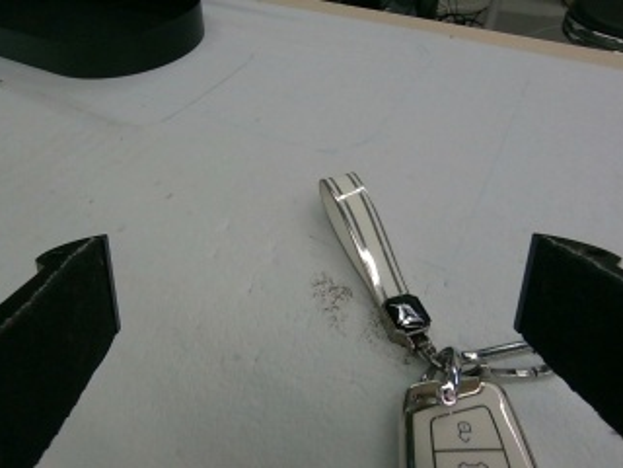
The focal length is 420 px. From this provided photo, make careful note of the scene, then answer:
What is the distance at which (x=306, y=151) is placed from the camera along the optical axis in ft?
0.849

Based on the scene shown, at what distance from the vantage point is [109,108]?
292mm

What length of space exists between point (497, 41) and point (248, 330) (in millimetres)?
330

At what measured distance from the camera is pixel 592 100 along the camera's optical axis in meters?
0.301

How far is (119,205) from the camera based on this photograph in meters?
0.223

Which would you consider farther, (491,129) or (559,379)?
(491,129)

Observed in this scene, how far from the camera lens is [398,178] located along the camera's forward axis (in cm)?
24.2

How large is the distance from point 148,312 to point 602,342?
15.7 cm

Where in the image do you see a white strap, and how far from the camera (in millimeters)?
(366,250), 192 millimeters

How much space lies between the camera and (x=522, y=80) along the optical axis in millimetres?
319

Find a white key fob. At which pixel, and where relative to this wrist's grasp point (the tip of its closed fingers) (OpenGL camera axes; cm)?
(468,433), offset (5.1, -5.7, -2.6)

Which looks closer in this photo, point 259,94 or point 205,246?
point 205,246

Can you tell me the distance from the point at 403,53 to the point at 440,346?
0.858 feet

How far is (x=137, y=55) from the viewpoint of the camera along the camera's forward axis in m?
0.319

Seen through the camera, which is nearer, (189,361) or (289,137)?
(189,361)

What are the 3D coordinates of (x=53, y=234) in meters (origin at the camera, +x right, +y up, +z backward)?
(-0.134, -0.001, -0.206)

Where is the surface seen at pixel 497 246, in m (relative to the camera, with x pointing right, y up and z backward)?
(0.087, -0.006, -0.208)

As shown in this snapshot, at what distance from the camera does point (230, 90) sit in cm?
30.9

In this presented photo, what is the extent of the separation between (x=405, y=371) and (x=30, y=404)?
0.437 feet
